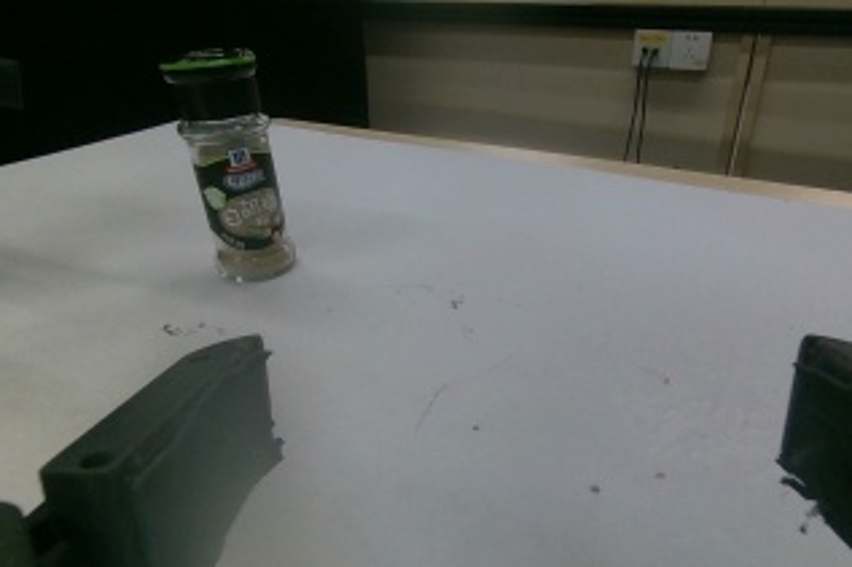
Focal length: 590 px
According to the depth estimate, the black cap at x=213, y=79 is 257 millimetres from the camera.
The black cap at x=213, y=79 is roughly 33 millimetres across.
